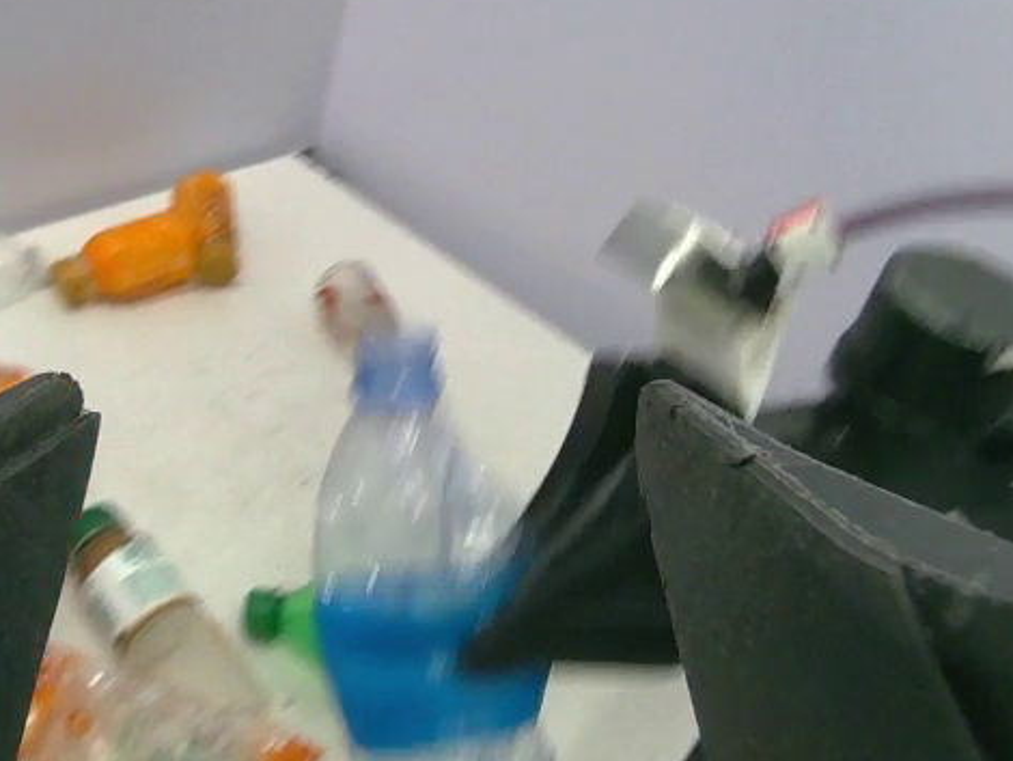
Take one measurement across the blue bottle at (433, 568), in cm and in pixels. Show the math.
Actual size ≈ 7.1 cm
Edge pixels: (318, 590), (512, 554)
Apparent size = sqrt((512 - 318)^2 + (590 - 554)^2) = 197 px
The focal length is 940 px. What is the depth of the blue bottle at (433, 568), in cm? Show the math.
Depth = focal length * actual size / apparent size = 940 * 7.1 / 197 = 33.9 cm
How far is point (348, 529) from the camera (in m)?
0.33
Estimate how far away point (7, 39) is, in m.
0.76
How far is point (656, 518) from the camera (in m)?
0.14
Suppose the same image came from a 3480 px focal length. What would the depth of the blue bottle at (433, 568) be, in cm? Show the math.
Depth = focal length * actual size / apparent size = 3480 * 7.1 / 197 = 125.4 cm
